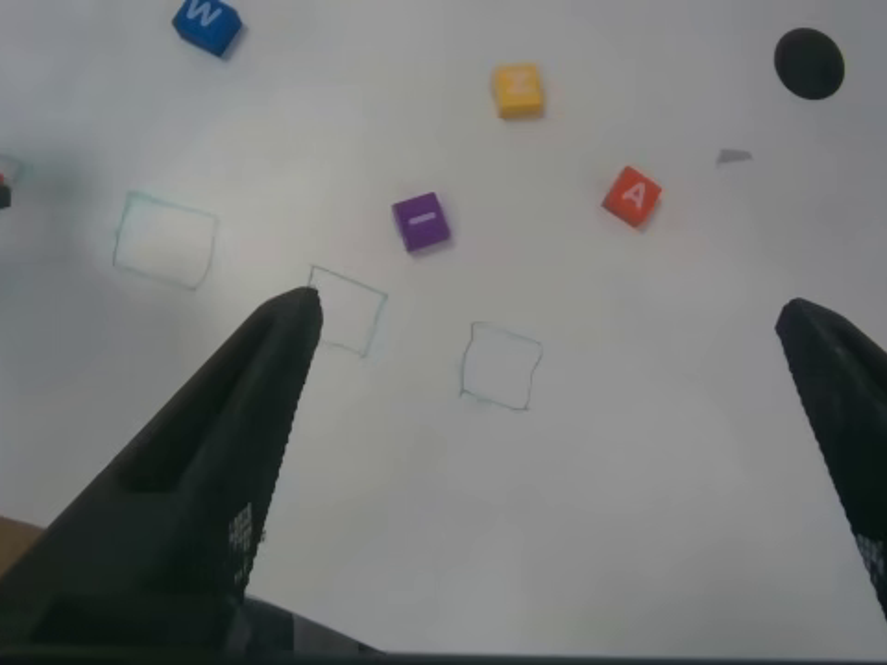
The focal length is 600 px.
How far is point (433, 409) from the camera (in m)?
0.392
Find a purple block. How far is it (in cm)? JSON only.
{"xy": [422, 222], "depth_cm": 38.9}
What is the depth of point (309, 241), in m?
0.392
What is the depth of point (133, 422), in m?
0.365
